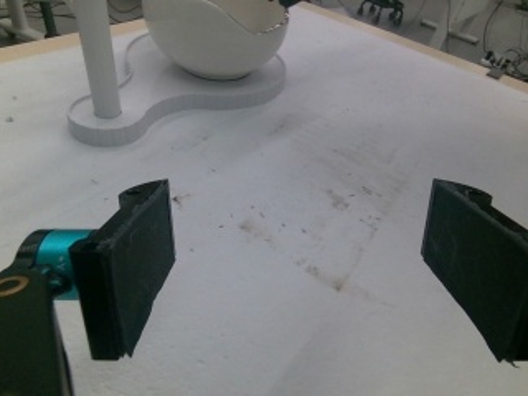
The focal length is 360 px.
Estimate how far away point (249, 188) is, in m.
0.26
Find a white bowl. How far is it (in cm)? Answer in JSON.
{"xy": [220, 37], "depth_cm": 29.6}
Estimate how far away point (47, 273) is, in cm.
7.4
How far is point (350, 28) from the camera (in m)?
0.59
